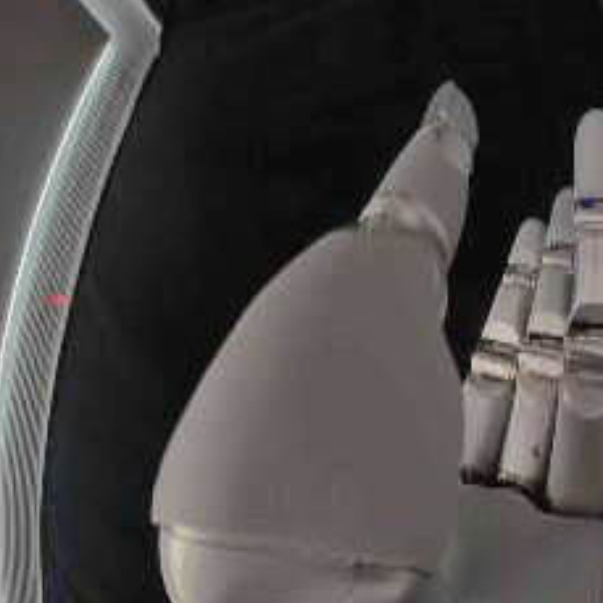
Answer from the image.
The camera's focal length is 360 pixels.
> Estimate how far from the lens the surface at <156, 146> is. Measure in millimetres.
approximately 1221 millimetres
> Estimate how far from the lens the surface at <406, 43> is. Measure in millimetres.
approximately 758 millimetres
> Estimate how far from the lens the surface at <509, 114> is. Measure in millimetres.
approximately 566 millimetres
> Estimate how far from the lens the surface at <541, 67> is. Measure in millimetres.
approximately 553 millimetres
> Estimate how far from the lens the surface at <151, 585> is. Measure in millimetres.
approximately 707 millimetres
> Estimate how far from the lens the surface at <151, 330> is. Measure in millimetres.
approximately 925 millimetres
